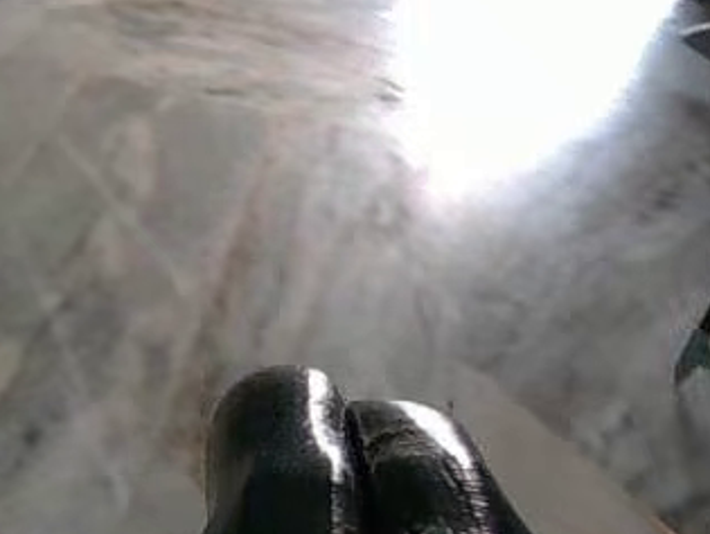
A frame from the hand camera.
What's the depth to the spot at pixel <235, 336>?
Close to 106.4 centimetres.
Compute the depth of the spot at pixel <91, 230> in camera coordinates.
Looks like 115.1 centimetres.
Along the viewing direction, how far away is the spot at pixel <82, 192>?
120.0 centimetres.
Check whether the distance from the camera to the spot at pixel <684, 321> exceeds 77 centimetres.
Yep.
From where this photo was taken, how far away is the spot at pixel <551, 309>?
It's about 121.5 centimetres away.
